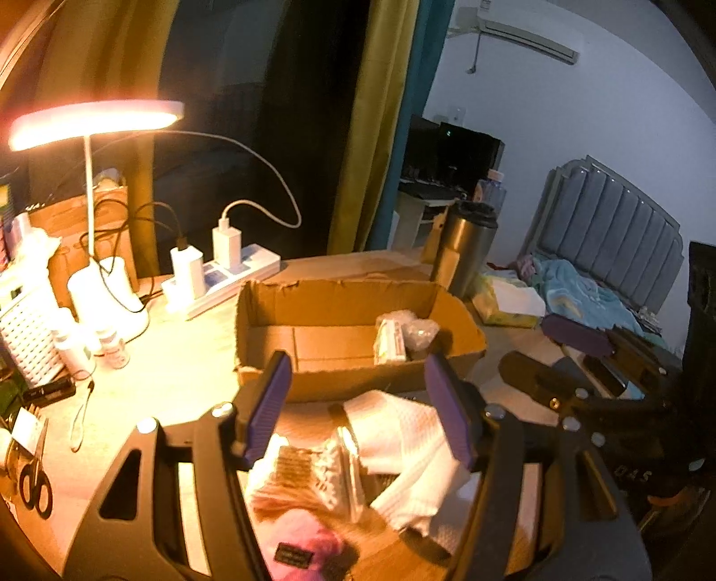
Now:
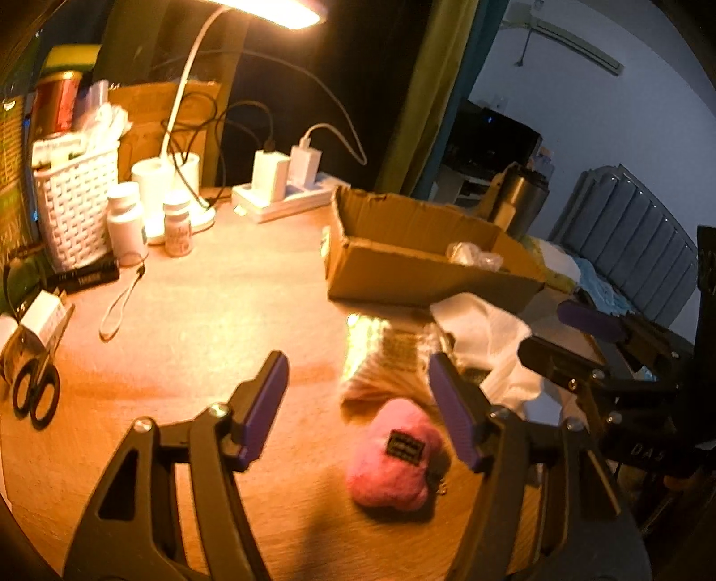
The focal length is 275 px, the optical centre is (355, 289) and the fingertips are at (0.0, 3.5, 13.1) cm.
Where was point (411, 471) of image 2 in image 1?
[299, 573]
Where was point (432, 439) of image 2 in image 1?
[325, 547]
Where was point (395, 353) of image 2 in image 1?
[290, 472]
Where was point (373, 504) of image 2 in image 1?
out of view
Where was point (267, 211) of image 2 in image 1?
[192, 308]
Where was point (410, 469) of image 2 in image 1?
[298, 572]
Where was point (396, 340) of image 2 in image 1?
[291, 459]
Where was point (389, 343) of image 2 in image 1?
[285, 462]
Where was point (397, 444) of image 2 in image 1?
[284, 553]
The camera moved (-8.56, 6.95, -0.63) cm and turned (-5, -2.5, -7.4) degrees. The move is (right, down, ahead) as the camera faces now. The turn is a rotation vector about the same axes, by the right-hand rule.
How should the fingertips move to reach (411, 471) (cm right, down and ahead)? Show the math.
Match in image 1: (299, 573)
Lens distortion: too large to triangulate
Depth ≈ 12.5 cm
Right of the camera ≈ 3.0 cm
Down from the camera ≈ 10.1 cm
From the fingertips = (right, down, depth) - fingertips = (3.0, 10.1, 12.5) - (0.0, 3.5, 13.1) = (3.0, 6.6, -0.6) cm
Between the fingers? no
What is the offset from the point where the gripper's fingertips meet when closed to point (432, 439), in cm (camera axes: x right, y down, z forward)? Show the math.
Match in image 1: (325, 547)
Lens distortion: too large to triangulate
Depth ≈ 14.7 cm
Right of the camera ≈ 4.8 cm
Down from the camera ≈ 9.3 cm
From the fingertips = (right, down, depth) - fingertips = (4.8, 9.3, 14.7) - (0.0, 3.5, 13.1) = (4.8, 5.8, 1.6) cm
Between the fingers? no
